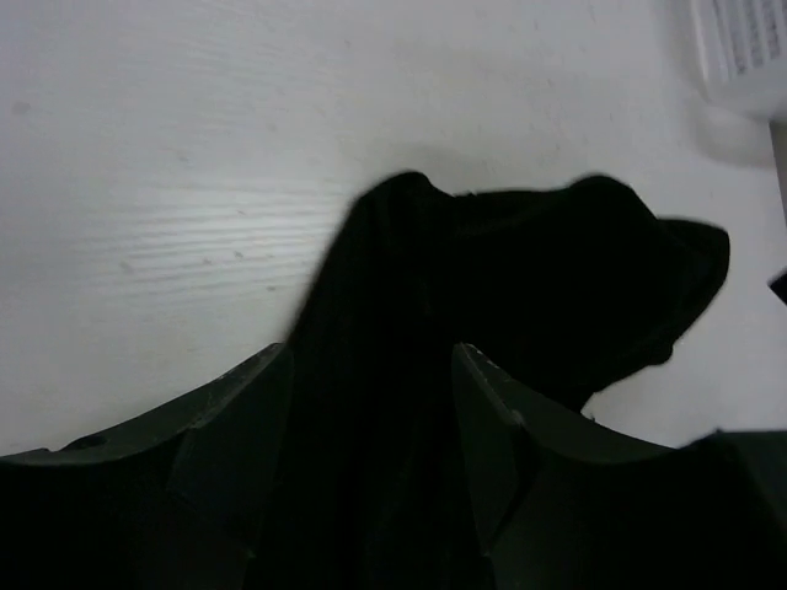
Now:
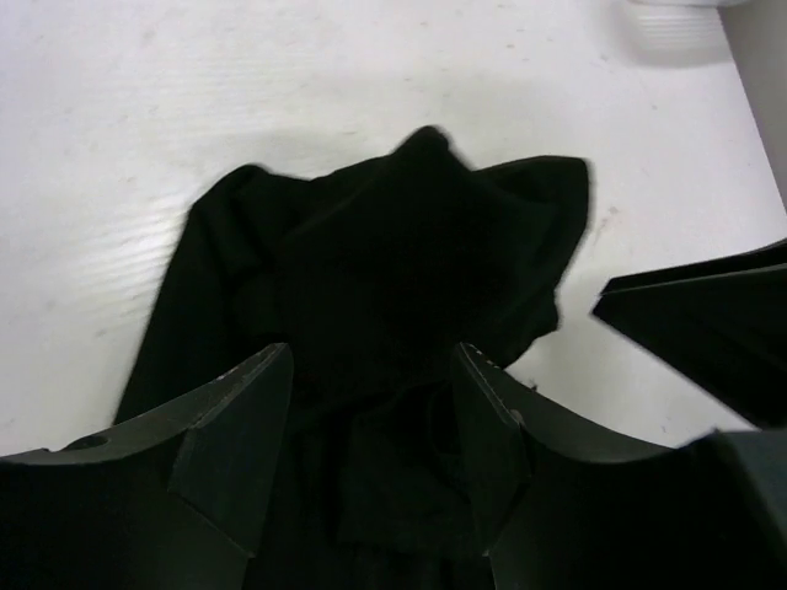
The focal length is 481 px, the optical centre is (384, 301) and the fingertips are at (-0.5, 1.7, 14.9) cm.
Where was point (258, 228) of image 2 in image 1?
[416, 227]
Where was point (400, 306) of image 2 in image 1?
[547, 317]
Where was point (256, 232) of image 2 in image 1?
[413, 230]
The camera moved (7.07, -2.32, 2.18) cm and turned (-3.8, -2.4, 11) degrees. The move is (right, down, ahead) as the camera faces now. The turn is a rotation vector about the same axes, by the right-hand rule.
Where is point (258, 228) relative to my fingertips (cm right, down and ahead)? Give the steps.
Same point in image 1: (416, 227)
Lens distortion: small
With the camera's turn undone = (416, 227) rotated by (3.8, 2.4, -11) degrees = (419, 187)
Disparity in x = 419 - 258 = 161 px
Pixels from centre = 419 - 384 = 35 px
Depth = (focal length * move right - pixels from centre * move ahead) / disparity = (481 * 7.07 - 35 * 2.18) / 161 = (3400.67 - 76.3) / 161 = 3324.37 / 161 = 20.6 cm
Right of the camera = (x - centre x) * depth / focal length = (258 - 384) * 20.6 / 481 = -5.4 cm
Down from the camera = (y - centre y) * depth / focal length = (228 - 301) * 20.6 / 481 = -3.1 cm
Offset = (right, down, depth) - fingertips = (-5.4, -3.1, 20.6) - (-0.5, 1.7, 14.9) = (-4.9, -4.8, 5.7) cm
Between the fingers? no
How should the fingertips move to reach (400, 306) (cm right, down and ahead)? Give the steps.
Same point in image 1: (547, 317)
Lens distortion: small
With the camera's turn undone = (547, 317) rotated by (3.8, 2.4, -11) degrees = (567, 251)
Disparity in x = 567 - 400 = 167 px
Pixels from centre = 567 - 384 = 183 px
Depth = (focal length * move right - pixels from centre * move ahead) / disparity = (481 * 7.07 - 183 * 2.18) / 167 = (3400.67 - 398.94) / 167 = 3001.73 / 167 = 18.0 cm
Right of the camera = (x - centre x) * depth / focal length = (400 - 384) * 18.0 / 481 = 0.6 cm
Down from the camera = (y - centre y) * depth / focal length = (306 - 301) * 18.0 / 481 = 0.2 cm
Offset = (right, down, depth) - fingertips = (0.6, 0.2, 18.0) - (-0.5, 1.7, 14.9) = (1.1, -1.5, 3.1) cm
Between the fingers? no
